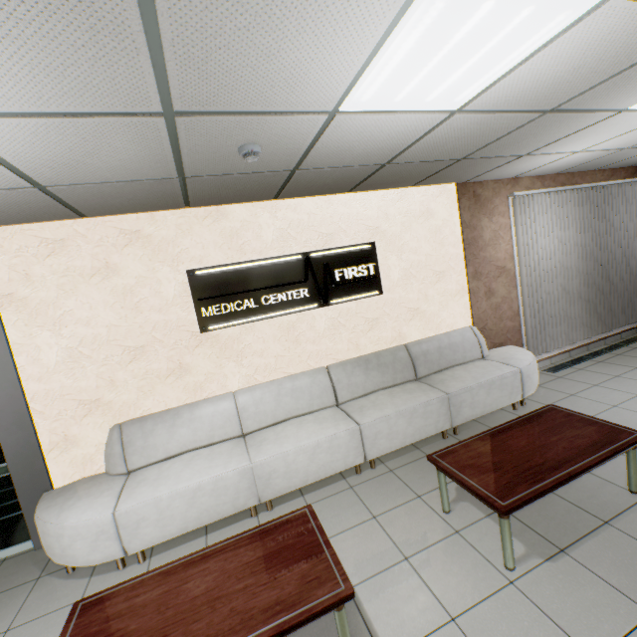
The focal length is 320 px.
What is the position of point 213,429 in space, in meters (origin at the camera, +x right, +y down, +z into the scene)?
(-1.19, 1.26, 3.61)

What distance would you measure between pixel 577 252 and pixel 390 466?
5.18 m

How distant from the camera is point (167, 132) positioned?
195 cm

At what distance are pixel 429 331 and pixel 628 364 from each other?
11.1 ft

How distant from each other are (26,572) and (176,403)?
1954 millimetres

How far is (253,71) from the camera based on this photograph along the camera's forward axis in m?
1.54

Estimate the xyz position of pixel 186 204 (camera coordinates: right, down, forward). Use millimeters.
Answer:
(-1449, -1252, 3500)

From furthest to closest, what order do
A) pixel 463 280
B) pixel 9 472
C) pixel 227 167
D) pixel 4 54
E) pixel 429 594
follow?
1. pixel 463 280
2. pixel 9 472
3. pixel 227 167
4. pixel 429 594
5. pixel 4 54

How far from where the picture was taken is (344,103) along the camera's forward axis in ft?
6.49

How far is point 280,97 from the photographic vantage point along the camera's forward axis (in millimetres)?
1791

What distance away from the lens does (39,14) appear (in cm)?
107

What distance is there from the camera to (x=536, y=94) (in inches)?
91.8

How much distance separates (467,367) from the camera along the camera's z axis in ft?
14.8

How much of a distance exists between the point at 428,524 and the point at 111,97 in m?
3.68

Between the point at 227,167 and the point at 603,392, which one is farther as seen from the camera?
the point at 603,392

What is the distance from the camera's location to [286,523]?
235 cm

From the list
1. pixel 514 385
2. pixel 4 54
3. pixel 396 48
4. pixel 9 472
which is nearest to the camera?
pixel 4 54

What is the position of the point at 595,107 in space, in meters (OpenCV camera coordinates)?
(2.45, -1.86, 2.81)

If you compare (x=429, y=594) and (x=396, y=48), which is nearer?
(x=396, y=48)

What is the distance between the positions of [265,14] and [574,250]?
21.2ft

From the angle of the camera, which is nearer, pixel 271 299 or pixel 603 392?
pixel 271 299

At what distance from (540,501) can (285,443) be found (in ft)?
7.84

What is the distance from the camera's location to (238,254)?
386 centimetres
